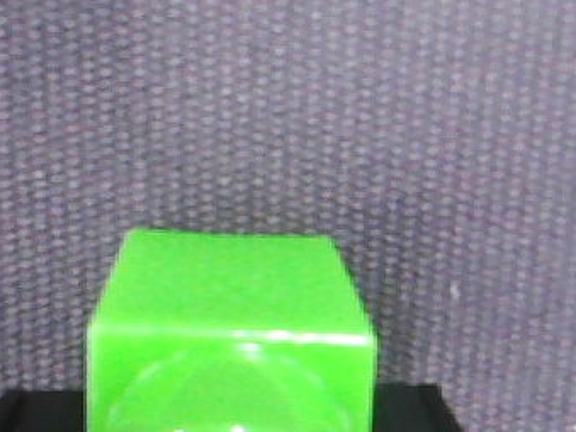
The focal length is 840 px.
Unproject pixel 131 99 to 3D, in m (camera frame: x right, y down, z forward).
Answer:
(-0.021, -0.016, 0.112)

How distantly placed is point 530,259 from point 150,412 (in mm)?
66

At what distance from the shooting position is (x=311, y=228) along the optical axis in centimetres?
12.0

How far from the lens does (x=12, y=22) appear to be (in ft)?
0.360

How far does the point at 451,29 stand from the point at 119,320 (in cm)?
6.1

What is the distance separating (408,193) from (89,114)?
0.151ft

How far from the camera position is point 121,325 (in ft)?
0.281

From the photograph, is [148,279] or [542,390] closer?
[148,279]

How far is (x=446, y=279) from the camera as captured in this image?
12.4 centimetres

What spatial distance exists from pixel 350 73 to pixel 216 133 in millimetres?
20

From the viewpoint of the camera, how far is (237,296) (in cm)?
9.5

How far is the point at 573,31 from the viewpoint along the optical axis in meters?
0.117

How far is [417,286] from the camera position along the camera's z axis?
0.123m

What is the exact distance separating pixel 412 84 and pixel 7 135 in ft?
0.183

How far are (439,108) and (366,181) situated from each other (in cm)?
1.4

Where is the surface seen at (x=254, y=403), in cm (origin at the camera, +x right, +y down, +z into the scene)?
(-0.3, 1.8, 8.1)

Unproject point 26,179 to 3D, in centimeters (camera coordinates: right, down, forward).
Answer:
(-3.6, -0.5, 11.3)

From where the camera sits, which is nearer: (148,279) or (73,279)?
(148,279)

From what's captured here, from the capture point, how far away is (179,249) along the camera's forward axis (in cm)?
10.7

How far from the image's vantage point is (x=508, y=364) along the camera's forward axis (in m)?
0.128
